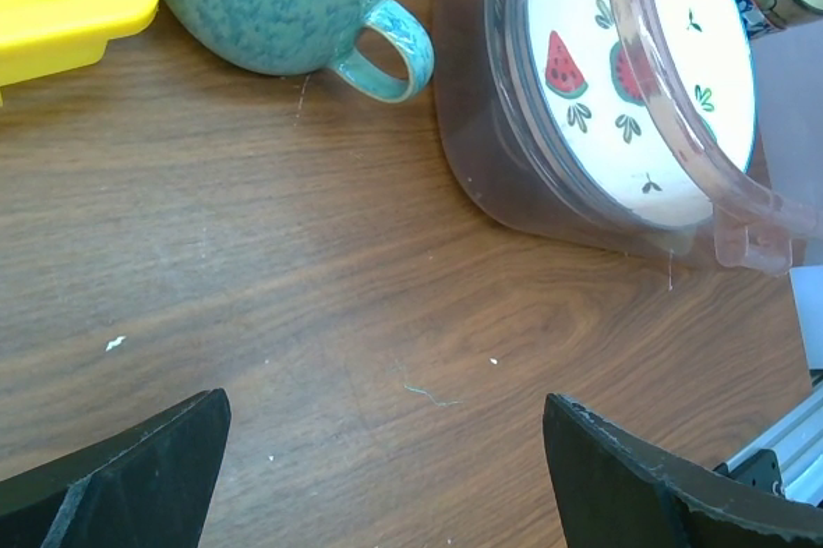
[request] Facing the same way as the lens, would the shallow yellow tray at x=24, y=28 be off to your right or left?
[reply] left
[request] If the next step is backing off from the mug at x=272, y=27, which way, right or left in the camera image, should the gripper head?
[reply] right
